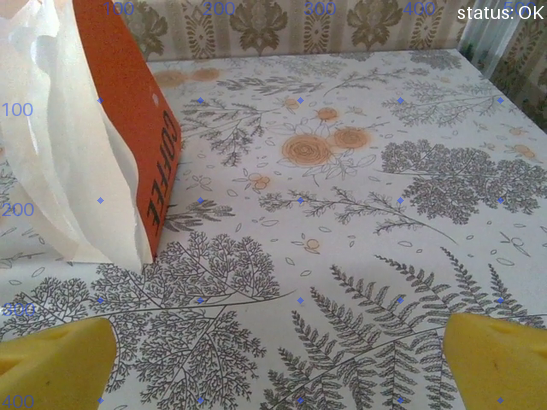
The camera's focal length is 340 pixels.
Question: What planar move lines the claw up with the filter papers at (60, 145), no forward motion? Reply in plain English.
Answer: Move 10.1 cm to the left and 3.2 cm up to align with the filter papers at (60, 145).

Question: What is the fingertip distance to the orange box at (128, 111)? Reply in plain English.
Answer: 15.0 cm away.

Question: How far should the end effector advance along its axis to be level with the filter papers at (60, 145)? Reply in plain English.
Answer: Looks like 8.2 cm.

